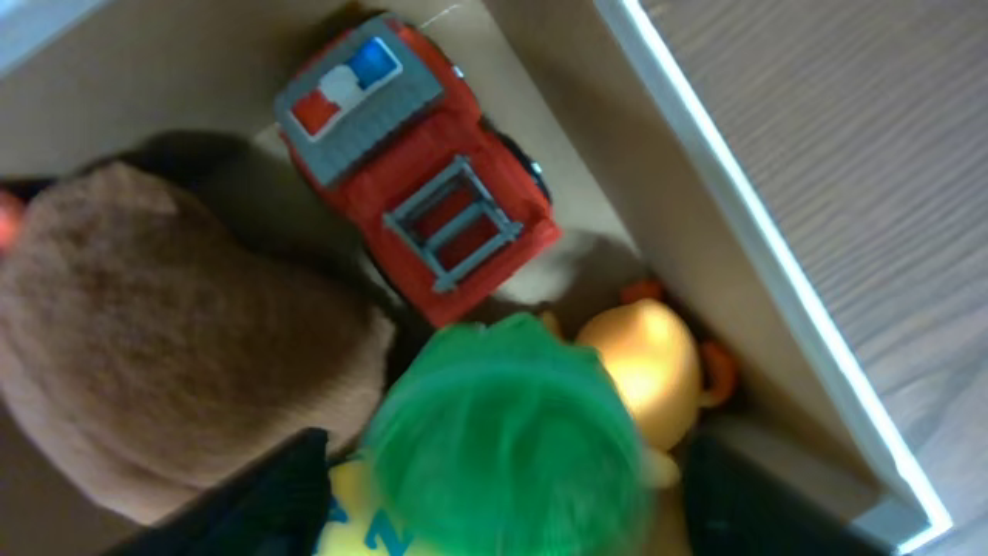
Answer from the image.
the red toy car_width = 1.9 inches.
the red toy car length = 3.0 inches.
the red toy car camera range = 5.2 inches.
